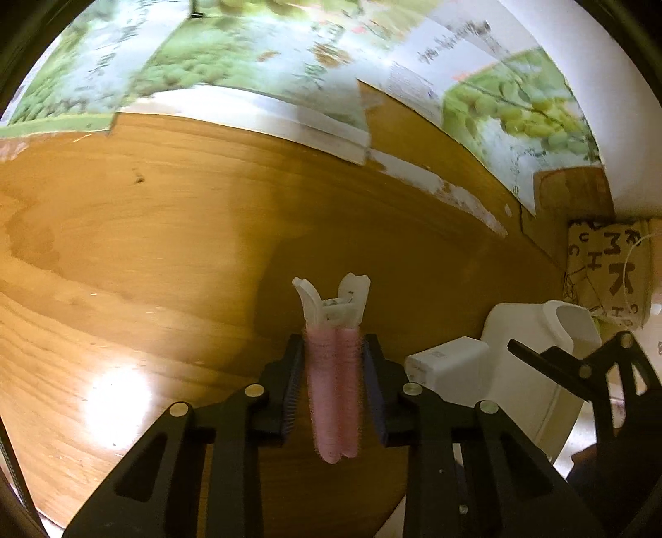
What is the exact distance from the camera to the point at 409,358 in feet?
0.49

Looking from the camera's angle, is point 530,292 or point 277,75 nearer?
point 277,75

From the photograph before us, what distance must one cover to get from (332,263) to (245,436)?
0.09 m

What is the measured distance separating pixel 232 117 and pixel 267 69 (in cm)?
4.2

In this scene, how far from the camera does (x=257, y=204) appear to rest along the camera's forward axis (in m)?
0.12

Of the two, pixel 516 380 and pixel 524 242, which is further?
pixel 524 242

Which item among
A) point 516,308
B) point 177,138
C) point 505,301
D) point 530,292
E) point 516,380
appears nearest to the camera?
point 177,138

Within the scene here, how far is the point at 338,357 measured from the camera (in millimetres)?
108

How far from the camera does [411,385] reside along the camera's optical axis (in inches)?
3.12

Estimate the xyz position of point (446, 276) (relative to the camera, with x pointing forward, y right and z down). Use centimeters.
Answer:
(16.4, 7.9, 0.0)

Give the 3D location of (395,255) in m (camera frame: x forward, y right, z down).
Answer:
(0.147, 0.038, -0.012)

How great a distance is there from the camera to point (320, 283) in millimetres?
131

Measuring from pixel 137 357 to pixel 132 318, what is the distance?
2.1 centimetres

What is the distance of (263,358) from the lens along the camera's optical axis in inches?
4.83

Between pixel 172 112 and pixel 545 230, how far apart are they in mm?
372

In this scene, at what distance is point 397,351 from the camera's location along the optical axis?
152mm

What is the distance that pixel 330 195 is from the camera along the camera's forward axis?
130mm

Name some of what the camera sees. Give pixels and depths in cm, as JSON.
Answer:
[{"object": "wooden counter", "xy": [145, 257], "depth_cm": 9.8}]
